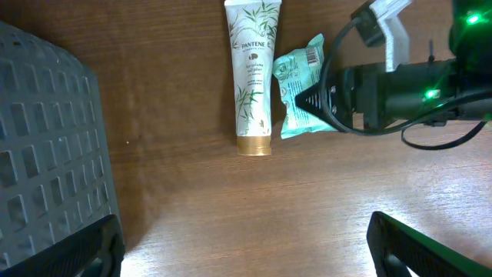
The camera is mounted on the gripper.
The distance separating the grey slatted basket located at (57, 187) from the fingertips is 238 mm.
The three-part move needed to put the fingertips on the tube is 6 mm right, 76 mm up and 301 mm forward.
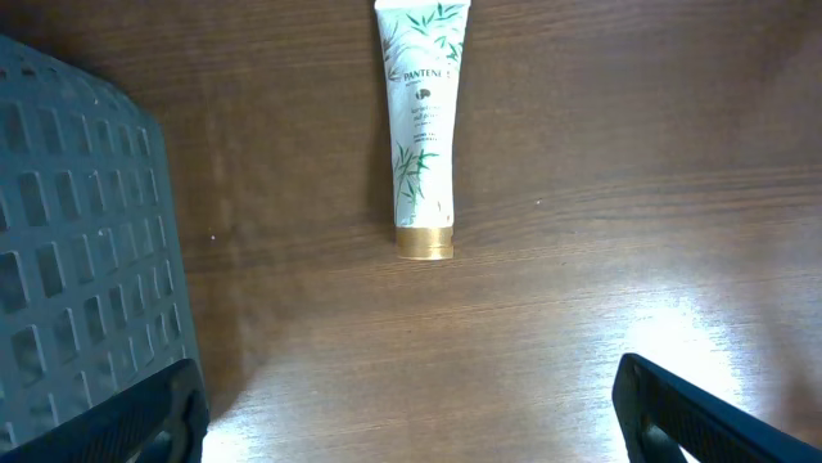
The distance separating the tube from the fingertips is 310 mm.
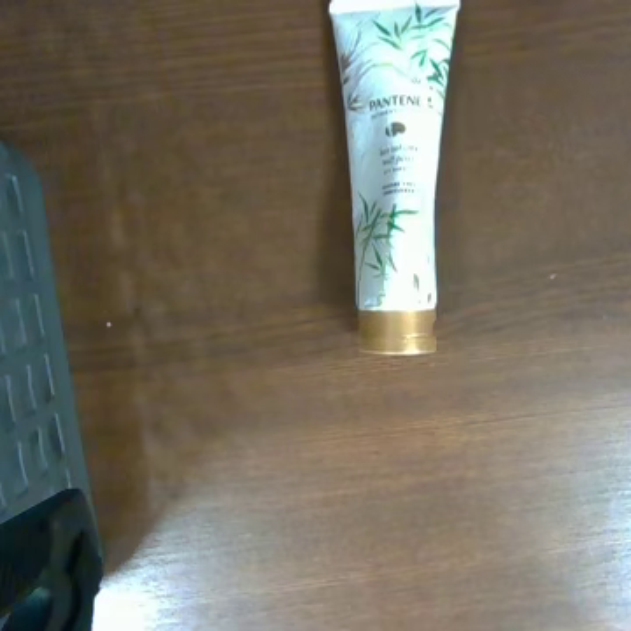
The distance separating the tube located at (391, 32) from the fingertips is 310 mm.
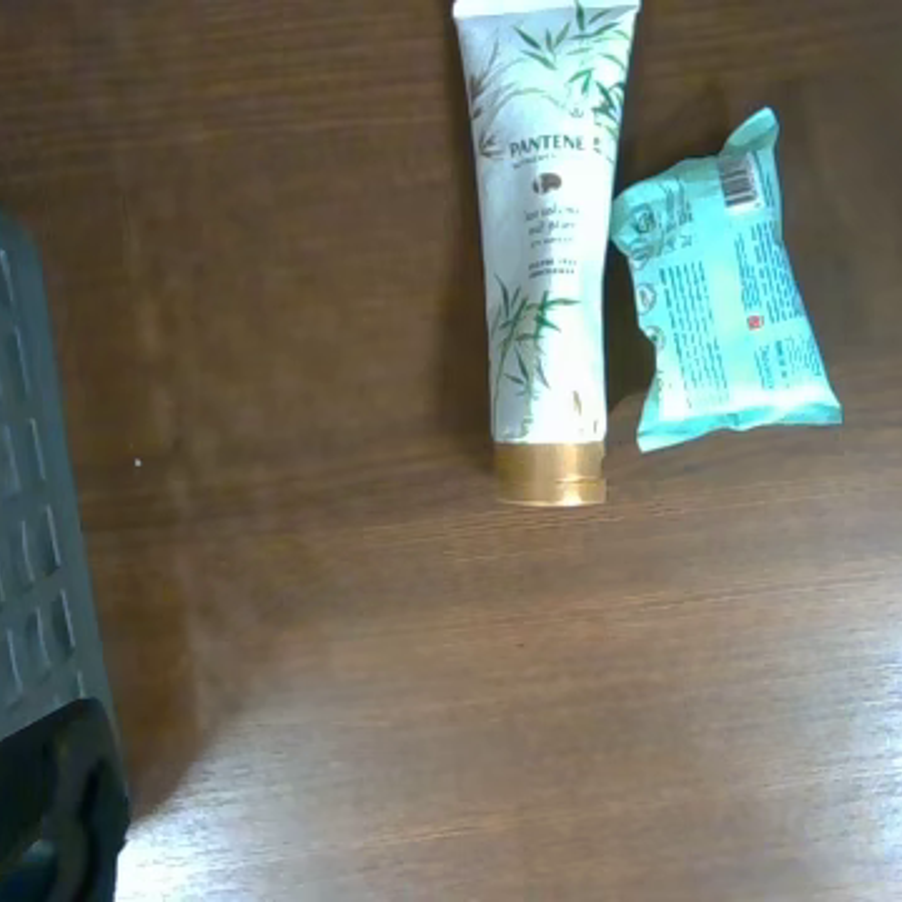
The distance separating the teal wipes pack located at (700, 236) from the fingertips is 269 mm.
